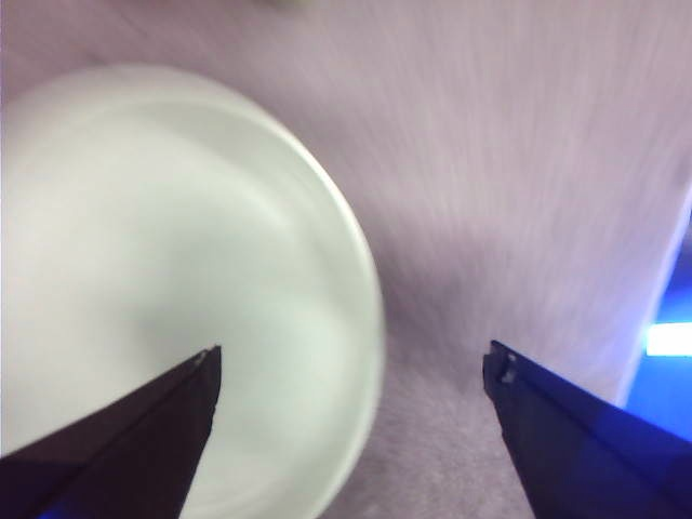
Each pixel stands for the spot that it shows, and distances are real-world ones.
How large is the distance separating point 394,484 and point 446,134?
147 millimetres

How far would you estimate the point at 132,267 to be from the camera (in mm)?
224

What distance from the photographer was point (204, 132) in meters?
0.212

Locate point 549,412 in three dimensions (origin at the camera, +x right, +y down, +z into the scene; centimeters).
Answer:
(3.4, 2.6, 8.5)

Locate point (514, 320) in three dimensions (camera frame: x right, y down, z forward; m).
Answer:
(0.064, 0.024, 0.197)

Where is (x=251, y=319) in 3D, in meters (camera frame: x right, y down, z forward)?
(-0.044, 0.025, 0.210)

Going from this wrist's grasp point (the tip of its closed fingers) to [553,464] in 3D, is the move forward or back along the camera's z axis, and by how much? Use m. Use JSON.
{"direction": "back", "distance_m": 0.052}

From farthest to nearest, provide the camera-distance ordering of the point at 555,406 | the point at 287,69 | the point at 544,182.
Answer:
the point at 287,69
the point at 544,182
the point at 555,406

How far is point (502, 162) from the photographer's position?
200mm

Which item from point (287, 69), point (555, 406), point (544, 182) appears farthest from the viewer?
point (287, 69)

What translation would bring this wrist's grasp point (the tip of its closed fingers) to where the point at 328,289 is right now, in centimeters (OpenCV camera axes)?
(-1.1, -1.5, 7.2)

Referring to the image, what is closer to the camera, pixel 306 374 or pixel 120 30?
pixel 306 374

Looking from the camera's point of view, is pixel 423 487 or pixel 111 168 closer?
pixel 423 487

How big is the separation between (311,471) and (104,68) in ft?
0.682

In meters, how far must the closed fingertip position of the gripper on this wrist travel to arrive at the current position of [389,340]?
0.075

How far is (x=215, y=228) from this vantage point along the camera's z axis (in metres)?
0.216

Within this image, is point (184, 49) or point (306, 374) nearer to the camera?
point (306, 374)

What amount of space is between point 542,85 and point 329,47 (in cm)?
9.1

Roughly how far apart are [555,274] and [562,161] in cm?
4.5

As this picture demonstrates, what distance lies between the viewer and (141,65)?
231 mm

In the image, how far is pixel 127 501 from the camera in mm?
68

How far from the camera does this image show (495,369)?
0.108 m

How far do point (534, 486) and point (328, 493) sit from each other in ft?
0.397

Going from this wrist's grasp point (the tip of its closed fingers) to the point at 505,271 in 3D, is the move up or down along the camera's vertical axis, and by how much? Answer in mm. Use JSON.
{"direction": "up", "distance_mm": 22}

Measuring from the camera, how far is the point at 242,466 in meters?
0.209

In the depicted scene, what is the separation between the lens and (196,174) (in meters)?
0.218

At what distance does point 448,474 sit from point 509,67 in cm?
16.7
